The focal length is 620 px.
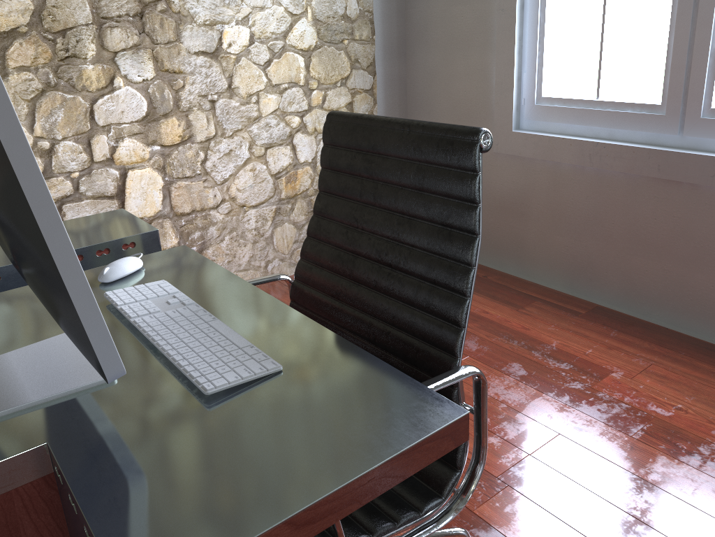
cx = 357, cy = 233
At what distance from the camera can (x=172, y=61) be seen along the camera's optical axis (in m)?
2.54

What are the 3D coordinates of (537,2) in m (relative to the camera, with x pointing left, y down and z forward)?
(-0.79, -1.01, 2.71)

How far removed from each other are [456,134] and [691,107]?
170cm

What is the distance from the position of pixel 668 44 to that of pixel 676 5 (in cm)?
14

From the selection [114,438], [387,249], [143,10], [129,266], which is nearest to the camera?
[114,438]

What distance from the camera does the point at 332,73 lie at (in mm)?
3036

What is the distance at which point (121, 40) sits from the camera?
94.2 inches

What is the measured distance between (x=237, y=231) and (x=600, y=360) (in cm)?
166

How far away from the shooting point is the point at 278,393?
82 cm

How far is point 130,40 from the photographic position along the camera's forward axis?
95.0 inches

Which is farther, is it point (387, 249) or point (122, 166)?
point (122, 166)

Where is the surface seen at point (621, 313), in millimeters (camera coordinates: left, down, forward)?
(-1101, 332, 2582)

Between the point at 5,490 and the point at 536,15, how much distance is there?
2654mm

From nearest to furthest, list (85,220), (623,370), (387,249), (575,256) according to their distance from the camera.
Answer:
(387,249), (85,220), (623,370), (575,256)

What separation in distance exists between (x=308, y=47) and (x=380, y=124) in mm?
1902

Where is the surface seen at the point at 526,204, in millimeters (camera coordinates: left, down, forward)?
(-802, -139, 2928)

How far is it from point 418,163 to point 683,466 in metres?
1.25

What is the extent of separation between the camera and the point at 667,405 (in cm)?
197

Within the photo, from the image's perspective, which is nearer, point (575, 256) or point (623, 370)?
point (623, 370)

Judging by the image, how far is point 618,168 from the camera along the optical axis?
8.23 feet

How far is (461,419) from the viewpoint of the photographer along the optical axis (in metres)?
0.76

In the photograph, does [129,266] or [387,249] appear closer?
[387,249]

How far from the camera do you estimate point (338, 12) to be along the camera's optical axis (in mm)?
2992
